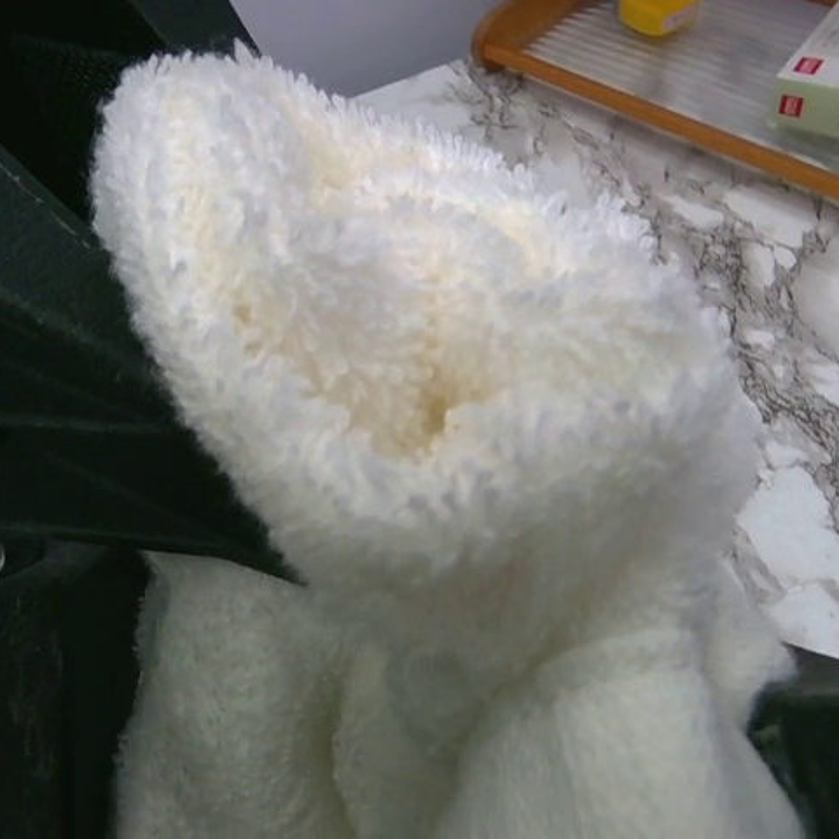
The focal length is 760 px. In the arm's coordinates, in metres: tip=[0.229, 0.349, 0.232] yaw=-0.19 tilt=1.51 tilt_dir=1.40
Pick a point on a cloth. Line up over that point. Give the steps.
Cloth: at (434, 341)
Spot straight below the gripper: (460, 762)
Error right in the image ≈ 0.032 m (measured parallel to the ground, though from here the point appears left of the landing spot)
Error up in the image ≈ -0.033 m (measured parallel to the ground, though from here the point appears above the landing spot)
Image right, in the arm's axes = (cos(yaw), sin(yaw)) = (cos(-0.19), sin(-0.19)) = (0.982, -0.189)
Image up, in the arm's axes = (-sin(yaw), cos(yaw)) = (0.189, 0.982)
Move = error right × image right + error up × image up = 0.032 × (0.982, -0.189) + (-0.033) × (0.189, 0.982) = (0.025, -0.038) m
Goal = tip + move = (0.229, 0.349) + (0.025, -0.038) = (0.254, 0.311) m
Length of the move = √(0.025² + (-0.038)²) = 0.045 m
Lined up before moving (within 0.02 m)? 0.045 ≥ 0.02, so no
